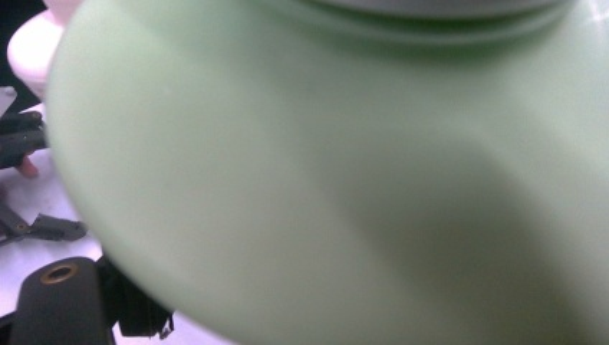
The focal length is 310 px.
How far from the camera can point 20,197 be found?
1.000 ft

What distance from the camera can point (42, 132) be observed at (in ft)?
0.975

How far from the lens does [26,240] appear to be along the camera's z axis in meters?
0.286

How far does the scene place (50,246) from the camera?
0.934 ft

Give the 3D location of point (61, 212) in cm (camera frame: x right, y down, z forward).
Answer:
(-23.8, 3.9, 30.3)

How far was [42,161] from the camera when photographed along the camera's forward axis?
12.94 inches

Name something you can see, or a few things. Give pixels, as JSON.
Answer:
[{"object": "green bottle", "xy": [345, 166]}]

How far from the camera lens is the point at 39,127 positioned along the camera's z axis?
296 mm

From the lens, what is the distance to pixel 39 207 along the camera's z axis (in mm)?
302

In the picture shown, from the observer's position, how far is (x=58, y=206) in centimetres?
30.6
